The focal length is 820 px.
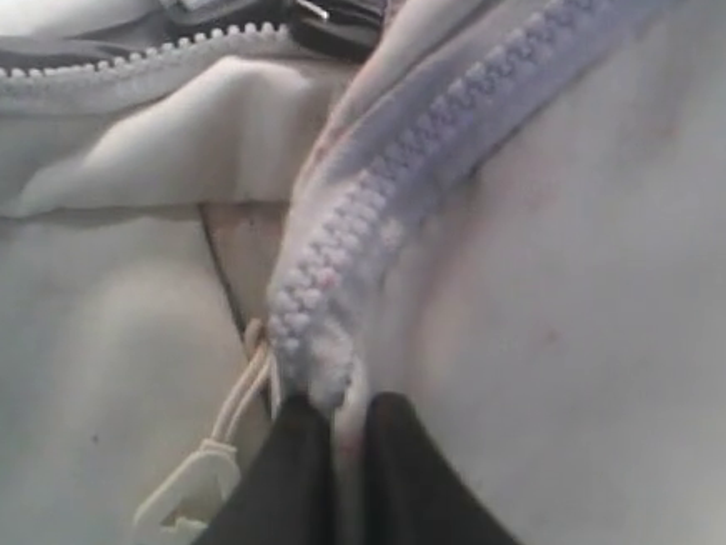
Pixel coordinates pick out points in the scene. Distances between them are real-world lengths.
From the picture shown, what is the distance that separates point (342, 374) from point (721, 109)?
8.9 centimetres

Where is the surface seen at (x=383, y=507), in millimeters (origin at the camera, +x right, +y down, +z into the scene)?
(2, 28, 98)

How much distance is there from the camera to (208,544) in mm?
82

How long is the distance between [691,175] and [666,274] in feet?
0.060

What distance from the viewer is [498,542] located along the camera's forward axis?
8.3cm

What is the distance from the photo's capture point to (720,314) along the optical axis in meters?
0.152

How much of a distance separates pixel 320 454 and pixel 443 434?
45 mm

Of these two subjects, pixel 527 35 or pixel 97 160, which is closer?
pixel 527 35

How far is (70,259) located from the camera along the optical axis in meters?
0.190

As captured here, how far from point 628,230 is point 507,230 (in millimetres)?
23

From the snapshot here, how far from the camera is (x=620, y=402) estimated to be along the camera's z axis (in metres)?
0.150

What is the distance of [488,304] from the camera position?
0.478 ft

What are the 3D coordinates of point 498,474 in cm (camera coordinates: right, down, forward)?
(2.4, 3.5, 14.7)

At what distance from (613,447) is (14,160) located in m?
0.141

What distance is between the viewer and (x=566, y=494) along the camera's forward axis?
0.149 m

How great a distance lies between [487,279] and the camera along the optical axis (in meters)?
0.145

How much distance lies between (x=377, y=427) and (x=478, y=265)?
4.4cm

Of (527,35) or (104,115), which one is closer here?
(527,35)

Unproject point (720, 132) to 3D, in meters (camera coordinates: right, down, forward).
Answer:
(0.064, -0.025, 0.152)

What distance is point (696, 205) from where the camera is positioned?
0.497ft
